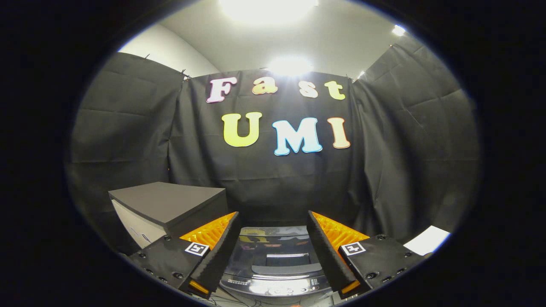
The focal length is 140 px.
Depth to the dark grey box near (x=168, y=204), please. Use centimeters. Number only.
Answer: 25.2
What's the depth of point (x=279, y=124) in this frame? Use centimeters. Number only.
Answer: 105.7
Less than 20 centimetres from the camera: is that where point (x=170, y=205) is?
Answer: no
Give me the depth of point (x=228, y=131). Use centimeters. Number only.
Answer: 106.2
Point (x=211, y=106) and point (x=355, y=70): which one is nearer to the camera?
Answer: point (x=211, y=106)
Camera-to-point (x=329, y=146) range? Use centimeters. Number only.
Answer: 104.7
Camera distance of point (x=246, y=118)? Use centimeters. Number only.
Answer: 108.3
